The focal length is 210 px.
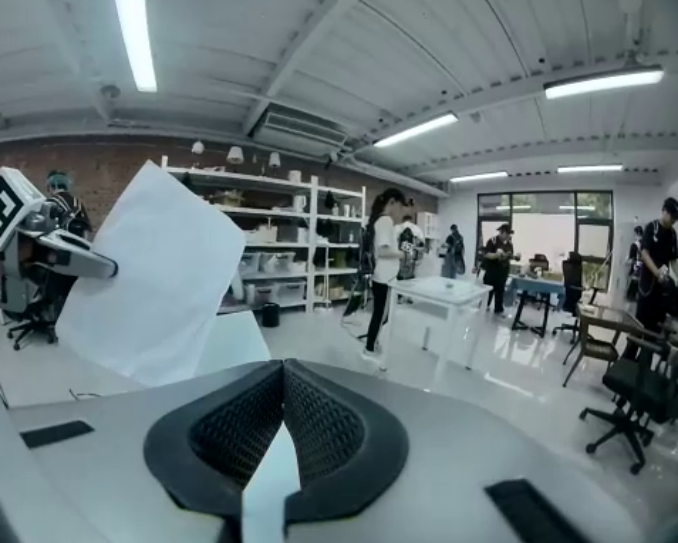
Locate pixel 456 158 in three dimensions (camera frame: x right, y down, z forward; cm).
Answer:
(234.5, -208.8, 373.2)

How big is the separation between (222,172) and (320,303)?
2.249 metres

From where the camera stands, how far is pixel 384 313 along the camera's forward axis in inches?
74.20

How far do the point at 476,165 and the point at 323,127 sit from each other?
293.3 cm

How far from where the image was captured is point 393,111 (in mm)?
2450

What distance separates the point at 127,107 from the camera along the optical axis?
1.454m

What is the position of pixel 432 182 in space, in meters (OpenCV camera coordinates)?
(2.360, -2.111, 5.007)

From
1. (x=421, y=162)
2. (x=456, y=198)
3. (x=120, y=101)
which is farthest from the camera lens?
(x=456, y=198)

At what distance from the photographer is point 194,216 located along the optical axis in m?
0.262

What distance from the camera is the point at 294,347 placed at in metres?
2.093

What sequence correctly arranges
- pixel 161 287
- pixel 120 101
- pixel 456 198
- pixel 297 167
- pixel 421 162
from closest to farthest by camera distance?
pixel 161 287 < pixel 120 101 < pixel 297 167 < pixel 421 162 < pixel 456 198

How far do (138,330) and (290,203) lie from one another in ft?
10.322

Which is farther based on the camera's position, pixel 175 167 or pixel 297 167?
pixel 297 167

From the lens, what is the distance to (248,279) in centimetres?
257.3

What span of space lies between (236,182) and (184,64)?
147.8 centimetres

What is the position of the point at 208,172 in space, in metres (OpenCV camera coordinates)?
(-1.411, -1.099, 1.942)

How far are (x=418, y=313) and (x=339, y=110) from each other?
260.0cm

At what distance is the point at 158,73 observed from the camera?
116.7cm

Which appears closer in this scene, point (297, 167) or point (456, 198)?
point (297, 167)

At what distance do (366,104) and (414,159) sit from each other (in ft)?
6.898

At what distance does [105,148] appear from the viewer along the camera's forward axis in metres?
1.489

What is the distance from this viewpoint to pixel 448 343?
4.616 feet

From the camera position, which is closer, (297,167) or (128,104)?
(128,104)
